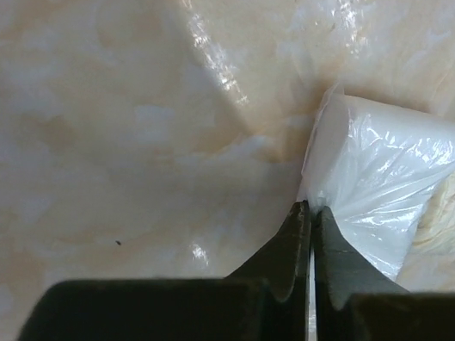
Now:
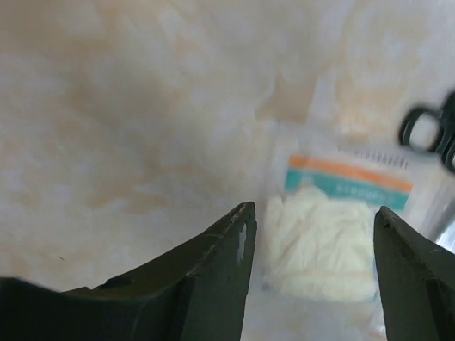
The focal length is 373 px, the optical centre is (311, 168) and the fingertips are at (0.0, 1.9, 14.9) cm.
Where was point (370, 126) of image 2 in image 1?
out of view
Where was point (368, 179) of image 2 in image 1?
out of view
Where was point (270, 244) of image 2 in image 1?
[443, 195]
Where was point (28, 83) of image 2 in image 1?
out of view
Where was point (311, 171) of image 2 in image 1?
out of view
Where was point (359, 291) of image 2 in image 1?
out of view
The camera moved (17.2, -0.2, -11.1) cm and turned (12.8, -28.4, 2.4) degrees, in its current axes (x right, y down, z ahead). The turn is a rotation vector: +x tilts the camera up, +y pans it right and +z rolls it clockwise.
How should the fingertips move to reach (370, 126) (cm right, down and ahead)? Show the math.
Same point in image 1: out of view, so can't triangulate
Depth by eye ≈ 23.0 cm
Right of the camera = (x - centre x) × depth / focal length = (370 - 311) × 23.0 / 373 = 3.6 cm
Down from the camera = (y - centre y) × depth / focal length = (126 - 168) × 23.0 / 373 = -2.6 cm
Offset = (right, down, depth) - fingertips = (3.6, -2.6, 23.0) - (0.0, 1.9, 14.9) = (3.6, -4.5, 8.1) cm
Between the fingers? no
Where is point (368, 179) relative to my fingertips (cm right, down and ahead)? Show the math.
Same point in image 1: out of view, so can't triangulate
Depth by eye ≈ 24.0 cm
Right of the camera = (x - centre x) × depth / focal length = (368 - 311) × 24.0 / 373 = 3.7 cm
Down from the camera = (y - centre y) × depth / focal length = (179 - 168) × 24.0 / 373 = 0.7 cm
Offset = (right, down, depth) - fingertips = (3.7, 0.7, 24.0) - (0.0, 1.9, 14.9) = (3.7, -1.2, 9.1) cm
Between the fingers? no
